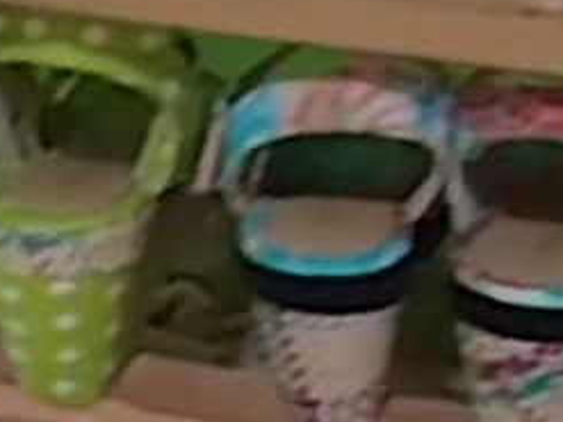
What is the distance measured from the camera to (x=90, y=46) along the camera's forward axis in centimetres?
57.9

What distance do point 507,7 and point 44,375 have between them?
9.10 inches

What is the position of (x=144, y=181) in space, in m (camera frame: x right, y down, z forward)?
(-0.049, -0.011, 0.624)

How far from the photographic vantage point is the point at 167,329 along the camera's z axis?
3.398ft

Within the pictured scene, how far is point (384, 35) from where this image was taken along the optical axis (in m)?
0.51

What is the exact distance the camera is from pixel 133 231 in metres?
0.60

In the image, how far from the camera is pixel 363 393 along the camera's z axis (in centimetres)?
60.8

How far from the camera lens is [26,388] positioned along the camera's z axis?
2.130 feet

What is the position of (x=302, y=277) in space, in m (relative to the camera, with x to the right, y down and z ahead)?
(0.007, 0.022, 0.564)

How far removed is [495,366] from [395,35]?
0.12 m

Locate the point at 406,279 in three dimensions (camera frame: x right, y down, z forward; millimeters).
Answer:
(42, 23, 573)

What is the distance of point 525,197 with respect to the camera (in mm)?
678

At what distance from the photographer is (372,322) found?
1.890ft

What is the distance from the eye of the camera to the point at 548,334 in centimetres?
55.4
